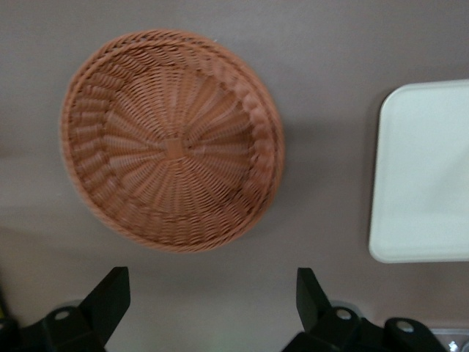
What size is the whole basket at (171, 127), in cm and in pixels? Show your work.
Physical span ≈ 28.6 cm
Edge pixels: (61, 140), (283, 140)
Apparent span = 283 - 61 = 222 px
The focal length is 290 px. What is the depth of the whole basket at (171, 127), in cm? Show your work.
Distance = focal length × physical span / apparent span = 290 × 28.6 / 222 = 37.4 cm
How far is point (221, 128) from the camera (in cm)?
39.1
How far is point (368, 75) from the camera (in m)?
0.37
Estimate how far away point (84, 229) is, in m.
0.48
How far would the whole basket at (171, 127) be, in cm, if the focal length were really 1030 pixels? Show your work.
Distance = focal length × physical span / apparent span = 1030 × 28.6 / 222 = 132.7 cm
